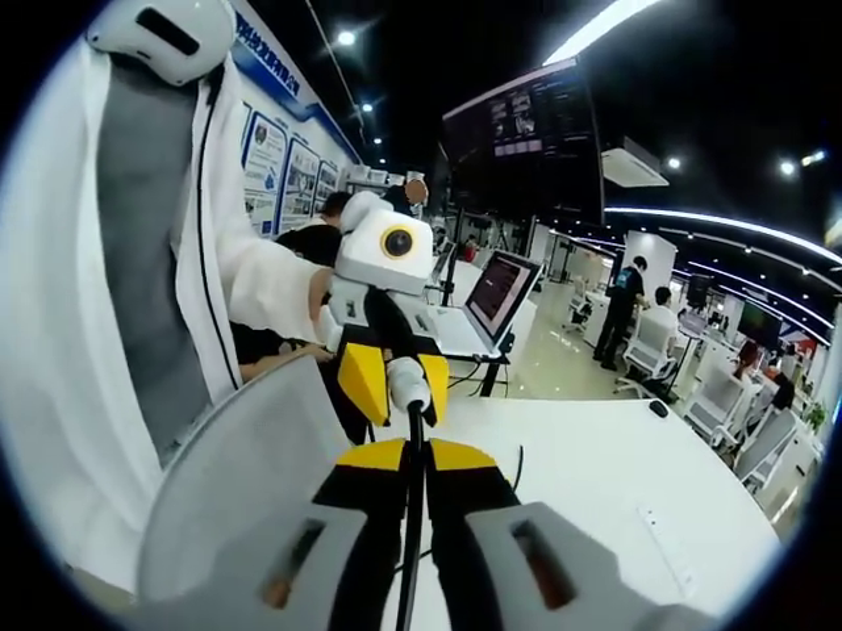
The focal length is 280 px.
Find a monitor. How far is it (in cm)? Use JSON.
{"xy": [504, 285], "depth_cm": 74.0}
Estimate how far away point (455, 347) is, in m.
0.675
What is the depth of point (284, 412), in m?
0.308
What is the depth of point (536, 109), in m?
0.451
